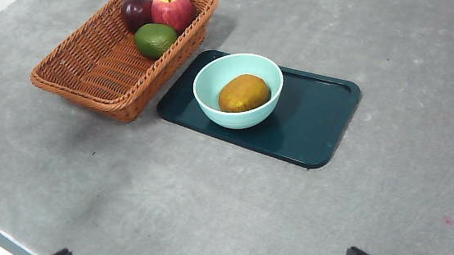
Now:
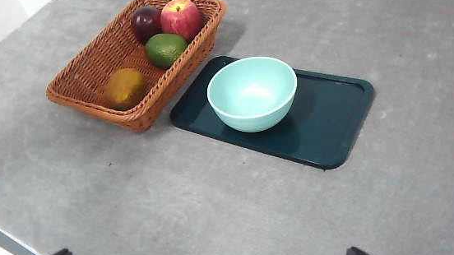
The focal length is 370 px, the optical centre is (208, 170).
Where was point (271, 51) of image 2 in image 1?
[261, 48]
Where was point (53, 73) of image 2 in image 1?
[39, 58]
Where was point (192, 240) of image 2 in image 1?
[174, 233]
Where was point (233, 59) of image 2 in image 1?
[222, 54]
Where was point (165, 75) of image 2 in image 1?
[154, 65]
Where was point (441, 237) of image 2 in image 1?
[418, 239]
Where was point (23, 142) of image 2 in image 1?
[4, 127]
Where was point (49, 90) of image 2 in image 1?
[34, 74]
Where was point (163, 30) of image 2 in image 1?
[153, 20]
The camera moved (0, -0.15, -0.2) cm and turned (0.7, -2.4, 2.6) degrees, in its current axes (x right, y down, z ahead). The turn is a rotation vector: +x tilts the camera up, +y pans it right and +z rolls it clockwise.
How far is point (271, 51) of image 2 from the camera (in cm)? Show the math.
Match in image 1: (261, 48)
Lens distortion: small
Without the rotation = (261, 48) rotated by (-0.7, 2.4, -2.6) degrees = (271, 50)
Disparity in y = 50 - 51 = -1 px, too small to triangulate
Depth: about 62.2 cm
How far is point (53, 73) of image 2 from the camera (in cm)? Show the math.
Match in image 1: (39, 58)
Lens distortion: small
Without the rotation = (39, 58) rotated by (-0.7, 2.4, -2.6) degrees = (53, 72)
Disparity in y = 72 - 73 = -1 px, too small to triangulate
Depth: about 71.4 cm
